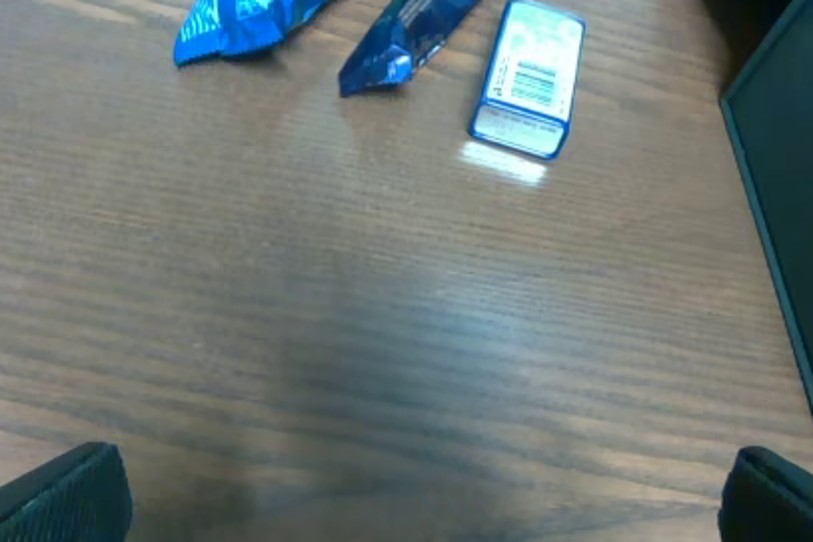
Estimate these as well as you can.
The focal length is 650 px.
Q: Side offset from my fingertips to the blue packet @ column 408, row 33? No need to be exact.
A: left: 4 millimetres
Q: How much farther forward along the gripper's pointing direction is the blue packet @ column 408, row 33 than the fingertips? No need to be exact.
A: about 210 millimetres
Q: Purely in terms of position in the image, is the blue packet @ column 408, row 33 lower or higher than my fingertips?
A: higher
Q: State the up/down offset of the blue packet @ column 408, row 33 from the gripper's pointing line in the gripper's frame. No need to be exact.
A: up: 35 millimetres
